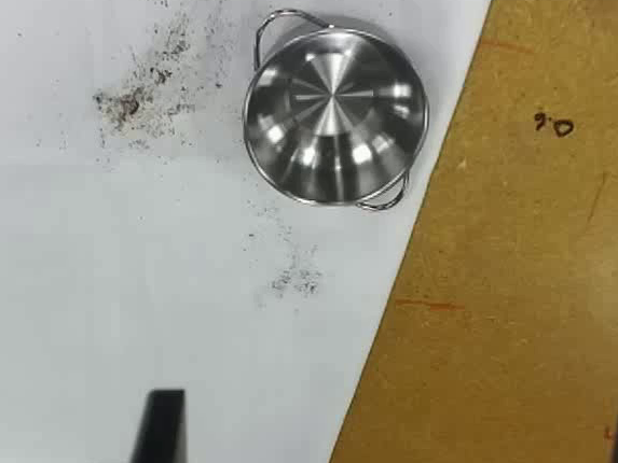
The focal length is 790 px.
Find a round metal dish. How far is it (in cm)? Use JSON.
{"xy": [337, 92], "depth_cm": 53.2}
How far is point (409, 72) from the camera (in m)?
0.53
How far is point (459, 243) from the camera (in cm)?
62.6
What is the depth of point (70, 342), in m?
0.70
